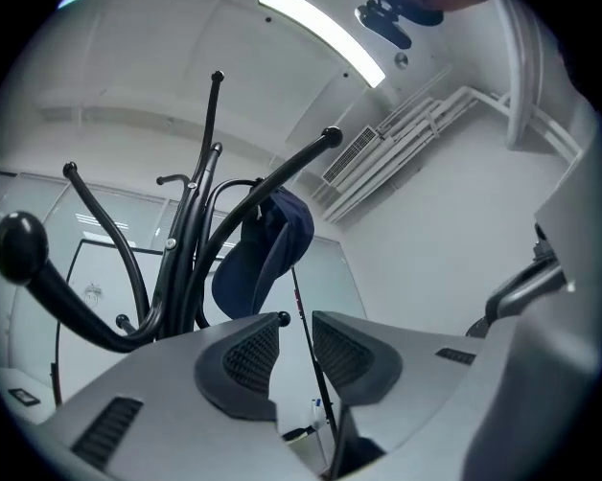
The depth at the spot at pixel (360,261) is 2.2 meters.
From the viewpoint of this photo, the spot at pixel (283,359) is 0.6 meters away.
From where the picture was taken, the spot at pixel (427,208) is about 1.5 meters away.
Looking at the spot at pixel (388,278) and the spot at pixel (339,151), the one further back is the spot at pixel (339,151).
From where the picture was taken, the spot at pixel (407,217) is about 1.7 meters away.
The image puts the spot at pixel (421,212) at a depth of 1.6 meters.
